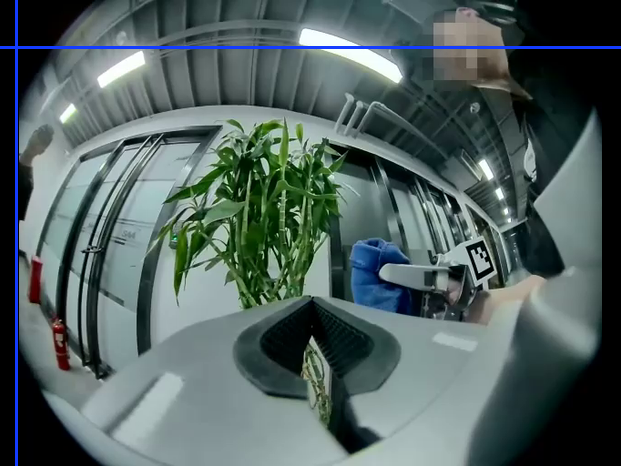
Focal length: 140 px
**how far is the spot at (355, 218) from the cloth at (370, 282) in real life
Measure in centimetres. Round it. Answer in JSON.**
{"value_cm": 105}

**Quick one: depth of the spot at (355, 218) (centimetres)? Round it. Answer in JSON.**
{"value_cm": 117}

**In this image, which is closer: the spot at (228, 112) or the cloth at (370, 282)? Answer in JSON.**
{"value": "cloth at (370, 282)"}

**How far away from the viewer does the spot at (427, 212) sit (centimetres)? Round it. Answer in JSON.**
{"value_cm": 147}

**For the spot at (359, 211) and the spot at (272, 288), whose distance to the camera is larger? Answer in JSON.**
{"value": "spot at (359, 211)"}

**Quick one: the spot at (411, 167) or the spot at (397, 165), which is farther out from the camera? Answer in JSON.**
{"value": "spot at (411, 167)"}

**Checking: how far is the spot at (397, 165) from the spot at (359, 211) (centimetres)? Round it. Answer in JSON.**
{"value_cm": 108}

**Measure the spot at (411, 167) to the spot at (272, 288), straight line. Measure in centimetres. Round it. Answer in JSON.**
{"value_cm": 257}

